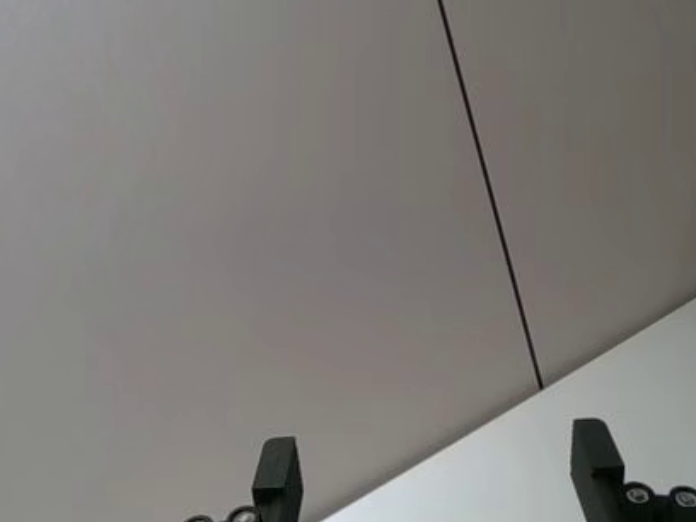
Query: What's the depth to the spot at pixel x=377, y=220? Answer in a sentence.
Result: The distance from the camera to the spot at pixel x=377, y=220 is 51 cm.
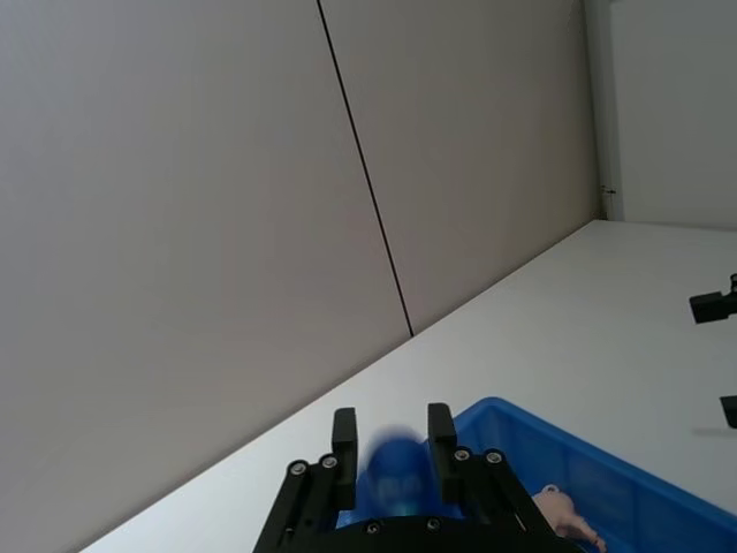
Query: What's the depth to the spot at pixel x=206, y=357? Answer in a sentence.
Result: The distance from the camera to the spot at pixel x=206, y=357 is 45 cm.
